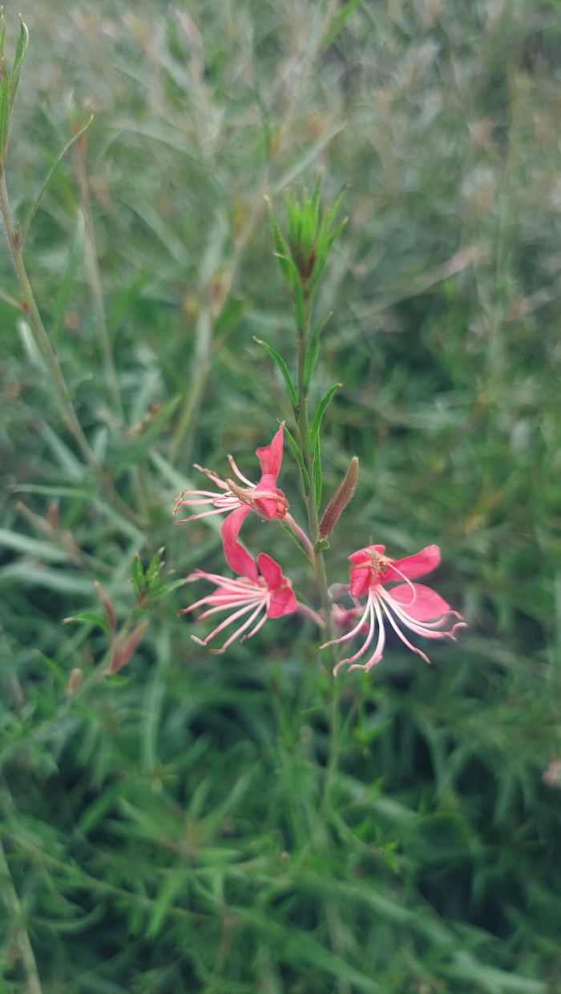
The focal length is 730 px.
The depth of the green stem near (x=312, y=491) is 11.5 cm.
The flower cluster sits 13.1 cm from the camera.
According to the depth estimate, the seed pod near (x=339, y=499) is 11.8 cm from the camera.
